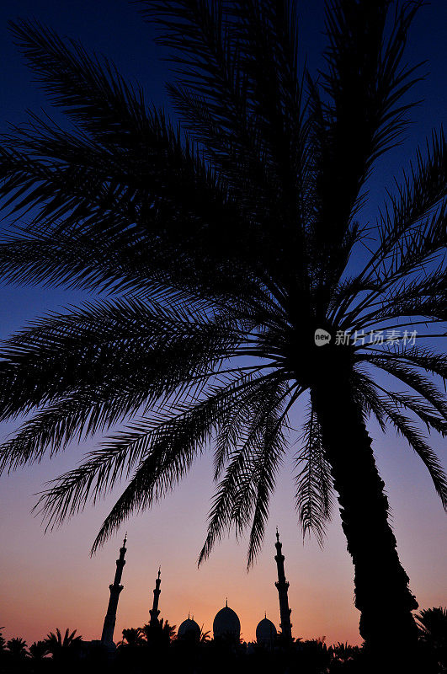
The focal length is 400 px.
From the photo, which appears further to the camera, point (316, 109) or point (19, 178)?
point (316, 109)

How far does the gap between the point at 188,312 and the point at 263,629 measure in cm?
3418

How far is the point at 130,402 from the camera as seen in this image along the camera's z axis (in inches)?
185

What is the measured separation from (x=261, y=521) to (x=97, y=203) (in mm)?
6677

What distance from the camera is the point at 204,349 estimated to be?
4.72 m

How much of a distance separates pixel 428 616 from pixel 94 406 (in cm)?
802

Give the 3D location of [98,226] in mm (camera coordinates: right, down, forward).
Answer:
(-1174, -1043, 3771)

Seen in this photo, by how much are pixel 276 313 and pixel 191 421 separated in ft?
5.93

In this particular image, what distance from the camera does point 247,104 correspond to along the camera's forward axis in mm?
3752

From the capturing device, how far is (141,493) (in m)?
5.67

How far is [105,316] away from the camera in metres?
4.45

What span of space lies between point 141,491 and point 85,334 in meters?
2.63

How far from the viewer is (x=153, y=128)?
391 centimetres

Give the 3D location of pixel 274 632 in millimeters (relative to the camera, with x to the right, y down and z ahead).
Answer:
(3625, 21177, 28734)

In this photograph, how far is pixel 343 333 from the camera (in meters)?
5.01

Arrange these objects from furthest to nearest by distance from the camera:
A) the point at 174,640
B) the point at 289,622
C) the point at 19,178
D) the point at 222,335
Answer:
1. the point at 289,622
2. the point at 174,640
3. the point at 222,335
4. the point at 19,178

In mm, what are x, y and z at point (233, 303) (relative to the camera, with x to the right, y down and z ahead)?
(126, -416, 5012)

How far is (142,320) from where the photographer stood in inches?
176

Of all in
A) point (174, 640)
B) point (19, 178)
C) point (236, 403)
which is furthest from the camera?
point (174, 640)

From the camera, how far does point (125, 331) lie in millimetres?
4332

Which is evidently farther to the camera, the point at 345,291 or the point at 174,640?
the point at 174,640

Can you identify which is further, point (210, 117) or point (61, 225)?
point (210, 117)

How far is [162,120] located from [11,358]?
2.70m
